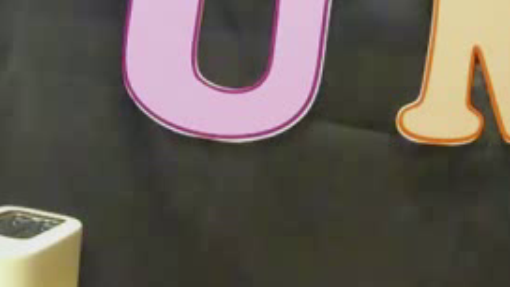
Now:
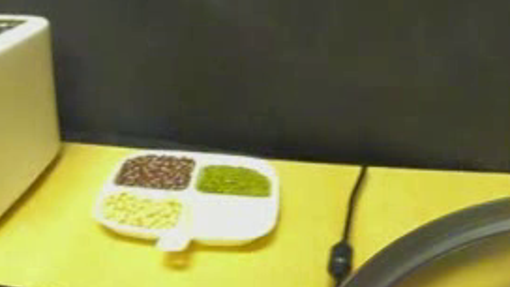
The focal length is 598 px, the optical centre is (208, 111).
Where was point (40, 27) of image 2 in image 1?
[76, 227]
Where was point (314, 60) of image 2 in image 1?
[277, 268]
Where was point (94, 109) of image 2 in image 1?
out of view
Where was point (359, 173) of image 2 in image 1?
out of view
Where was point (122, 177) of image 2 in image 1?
out of view
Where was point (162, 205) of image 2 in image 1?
out of view
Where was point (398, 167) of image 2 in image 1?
out of view
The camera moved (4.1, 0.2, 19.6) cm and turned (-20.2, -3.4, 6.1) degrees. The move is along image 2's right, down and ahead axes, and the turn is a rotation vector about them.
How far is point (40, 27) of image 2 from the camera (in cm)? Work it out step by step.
Match in image 1: (76, 227)
Lens distortion: too large to triangulate
Estimated depth ≈ 52.3 cm
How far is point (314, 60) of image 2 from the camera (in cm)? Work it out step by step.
Match in image 1: (277, 268)
Lens distortion: too large to triangulate
Estimated depth ≈ 56.5 cm
